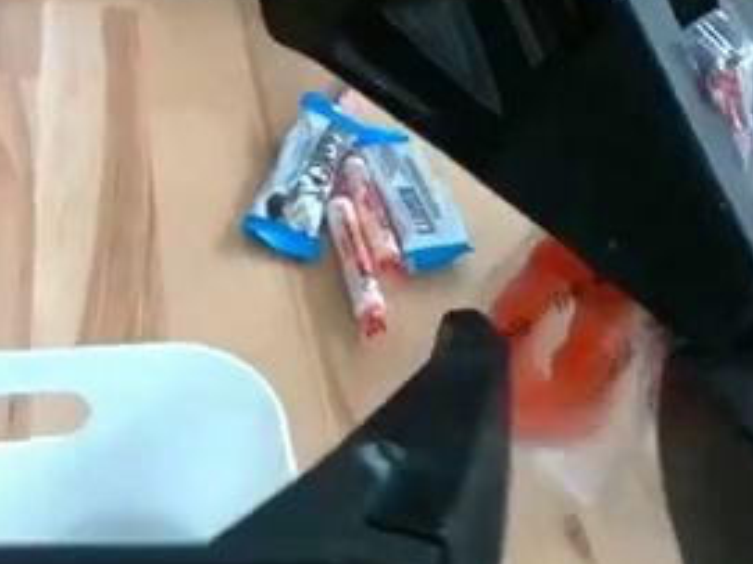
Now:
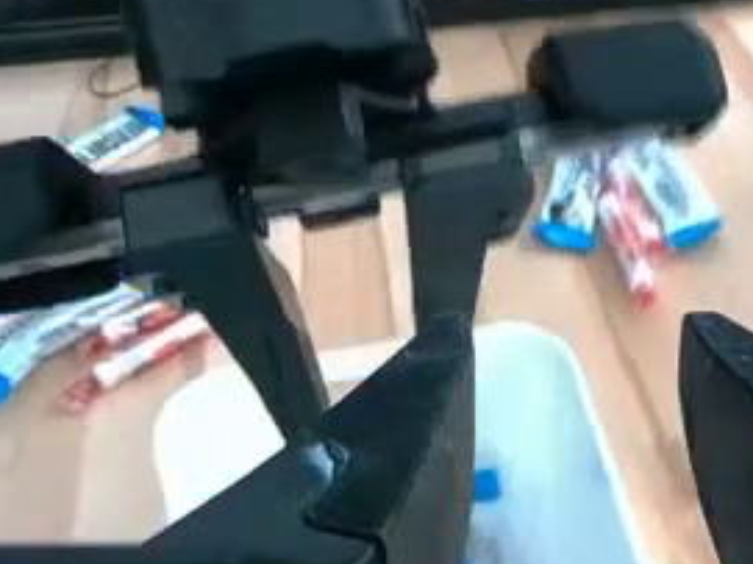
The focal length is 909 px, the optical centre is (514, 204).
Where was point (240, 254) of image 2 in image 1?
moved
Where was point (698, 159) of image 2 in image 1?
[453, 172]
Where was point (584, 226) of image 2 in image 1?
[309, 228]
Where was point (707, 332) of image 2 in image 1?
on the gripper
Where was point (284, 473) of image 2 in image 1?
on the gripper
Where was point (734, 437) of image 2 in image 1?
on the gripper
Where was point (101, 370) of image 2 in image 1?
out of view
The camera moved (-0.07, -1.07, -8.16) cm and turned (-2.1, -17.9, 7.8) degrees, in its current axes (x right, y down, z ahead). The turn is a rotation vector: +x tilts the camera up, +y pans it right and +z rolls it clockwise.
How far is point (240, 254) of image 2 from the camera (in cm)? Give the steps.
Same point in image 1: it moved, so can't triangulate
Estimated depth ≈ 19.0 cm
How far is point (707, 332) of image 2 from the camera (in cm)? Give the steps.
Same point in image 1: it moves with the camera, so can't triangulate
Estimated depth ≈ 10.1 cm
